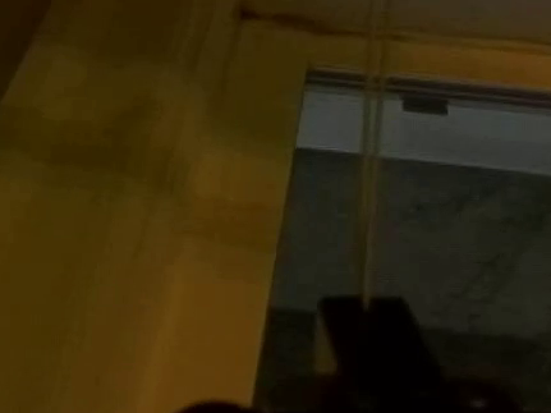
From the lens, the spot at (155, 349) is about 17 in away.
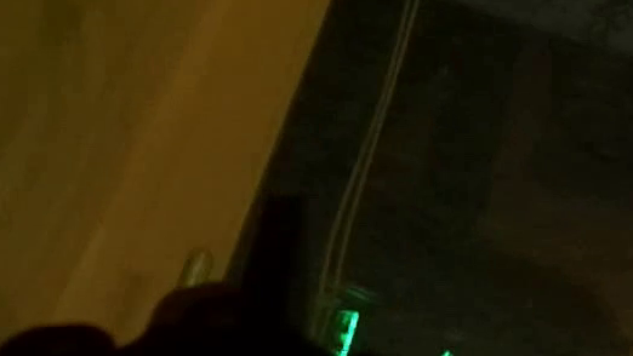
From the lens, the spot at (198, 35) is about 14 in away.
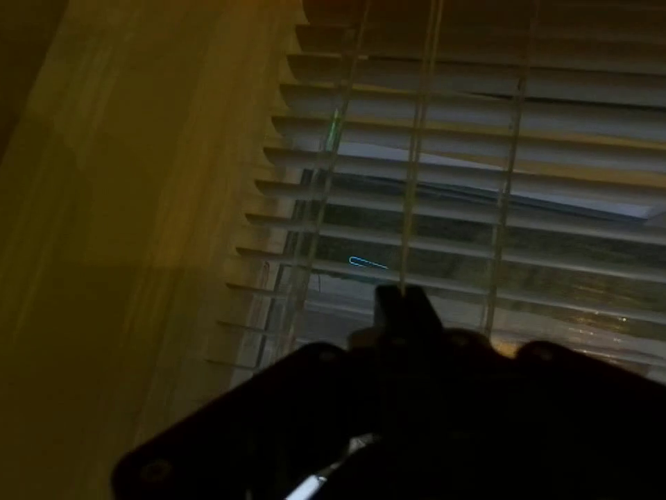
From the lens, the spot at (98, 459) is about 8 in away.
